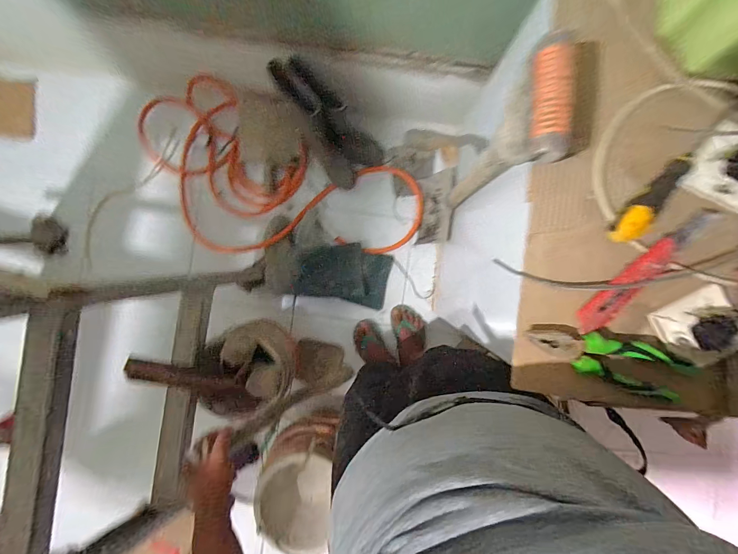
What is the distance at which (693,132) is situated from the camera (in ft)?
1.23

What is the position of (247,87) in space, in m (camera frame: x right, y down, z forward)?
(-0.406, -0.632, 1.126)

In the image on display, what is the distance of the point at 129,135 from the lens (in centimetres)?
139.5

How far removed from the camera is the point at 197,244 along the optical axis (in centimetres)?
122.0

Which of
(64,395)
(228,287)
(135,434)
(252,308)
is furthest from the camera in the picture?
(135,434)

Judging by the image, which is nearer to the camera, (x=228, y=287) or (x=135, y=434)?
(x=228, y=287)

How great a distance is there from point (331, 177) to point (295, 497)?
1031mm

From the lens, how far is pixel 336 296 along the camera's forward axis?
127.1cm

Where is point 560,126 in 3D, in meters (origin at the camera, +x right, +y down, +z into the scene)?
(0.177, -0.140, 0.314)

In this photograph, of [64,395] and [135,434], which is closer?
[64,395]

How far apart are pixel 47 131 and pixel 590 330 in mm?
1904

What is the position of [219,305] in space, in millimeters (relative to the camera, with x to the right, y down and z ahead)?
(-430, 81, 970)

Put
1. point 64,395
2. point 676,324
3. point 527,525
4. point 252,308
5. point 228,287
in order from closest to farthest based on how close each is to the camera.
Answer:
point 527,525
point 676,324
point 64,395
point 228,287
point 252,308

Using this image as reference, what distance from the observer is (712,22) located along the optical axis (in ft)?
1.06

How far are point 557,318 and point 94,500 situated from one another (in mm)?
1568

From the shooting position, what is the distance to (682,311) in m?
0.39

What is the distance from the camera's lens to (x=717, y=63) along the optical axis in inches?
13.36

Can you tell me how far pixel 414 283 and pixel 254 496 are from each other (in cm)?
81.4

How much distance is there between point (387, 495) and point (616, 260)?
349 millimetres

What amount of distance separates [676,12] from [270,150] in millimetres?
1085

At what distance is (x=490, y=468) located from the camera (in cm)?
25.6

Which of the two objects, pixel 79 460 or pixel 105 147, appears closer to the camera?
pixel 79 460

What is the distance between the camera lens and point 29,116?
51.84 inches
